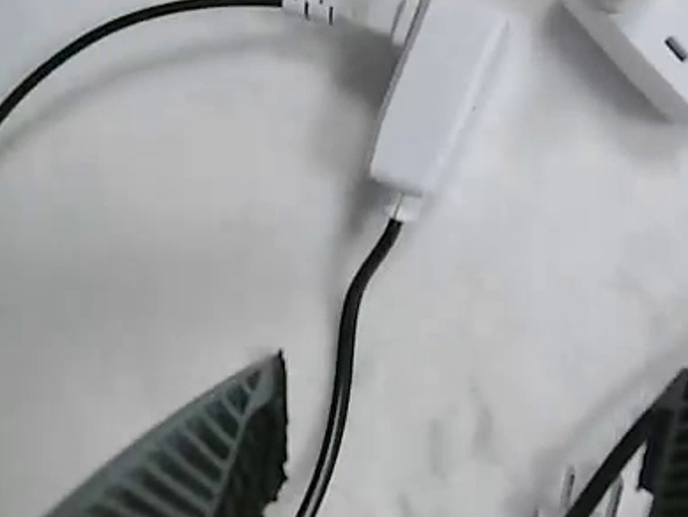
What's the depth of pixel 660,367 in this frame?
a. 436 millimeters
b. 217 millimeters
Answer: b
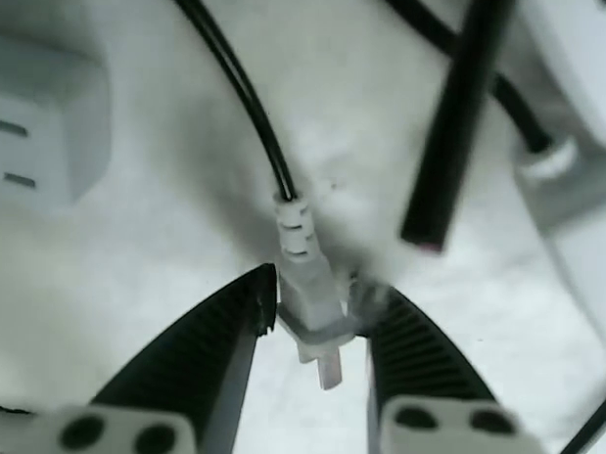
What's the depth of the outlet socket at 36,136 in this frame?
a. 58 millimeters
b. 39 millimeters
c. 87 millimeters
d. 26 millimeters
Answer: c
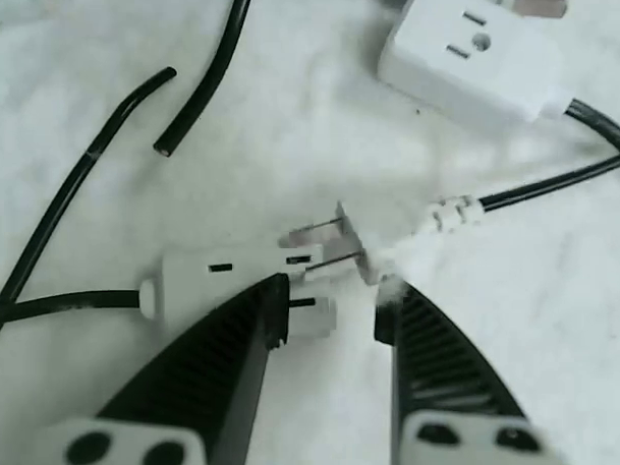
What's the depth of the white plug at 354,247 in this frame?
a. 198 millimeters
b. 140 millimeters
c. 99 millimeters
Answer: b
